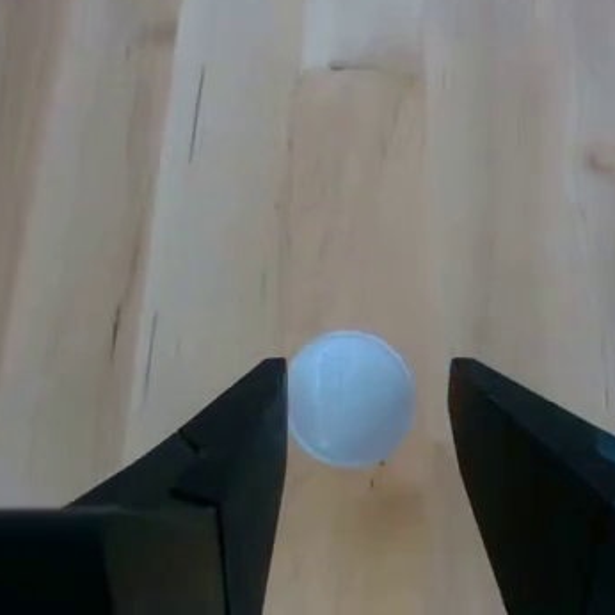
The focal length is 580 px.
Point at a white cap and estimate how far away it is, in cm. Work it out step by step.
Location: (352, 399)
Endpoints: (351, 331), (351, 468)
Apparent size = 468 - 331 = 137 px
Actual size: about 2.7 cm
Distance = focal length * actual size / apparent size = 580 * 2.7 / 137 = 11.4 cm
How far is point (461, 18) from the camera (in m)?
0.20
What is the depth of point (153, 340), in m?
0.18
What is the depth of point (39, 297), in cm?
18.6
